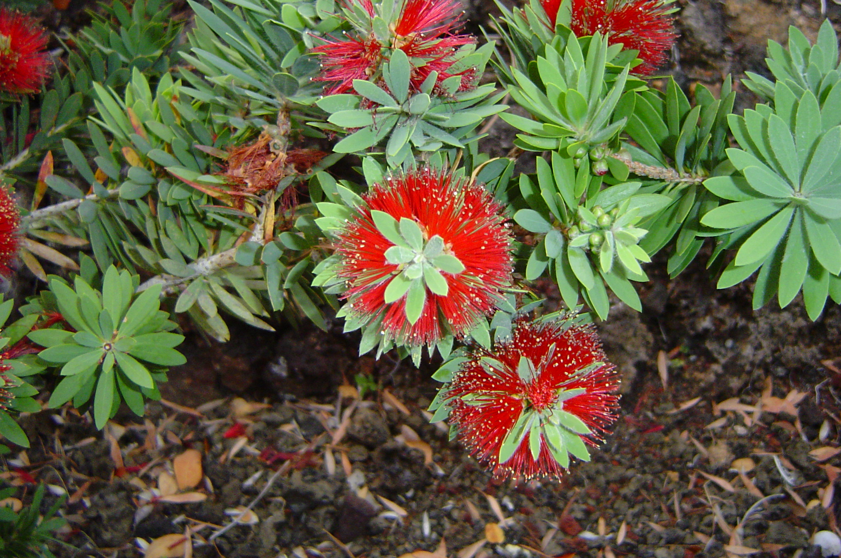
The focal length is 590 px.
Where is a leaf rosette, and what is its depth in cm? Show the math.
Position in the image: (109, 344)
Opposite edges: (102, 426), (111, 266)
Apparent size = √((111 - 102)² + (426 - 266)²) = 160 px
Real size ≈ 7.5 cm
Depth = focal length × real size / apparent size = 590 × 7.5 / 160 = 27.7 cm
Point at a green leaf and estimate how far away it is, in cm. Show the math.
Position in the image: (793, 263)
Opposite edges: (784, 307), (801, 212)
Apparent size = √((801 - 784)² + (307 - 212)²) = 97 px
Real size ≈ 3.6 cm
Depth = focal length × real size / apparent size = 590 × 3.6 / 97 = 21.9 cm
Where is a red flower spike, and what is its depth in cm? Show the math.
Position in the image: (457, 240)
Opposite edges: (354, 318), (490, 197)
Apparent size = √((490 - 354)² + (318 - 197)²) = 182 px
Real size ≈ 6.7 cm
Depth = focal length × real size / apparent size = 590 × 6.7 / 182 = 21.7 cm
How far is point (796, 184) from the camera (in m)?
0.22
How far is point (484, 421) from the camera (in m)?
0.26
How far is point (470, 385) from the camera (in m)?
0.26
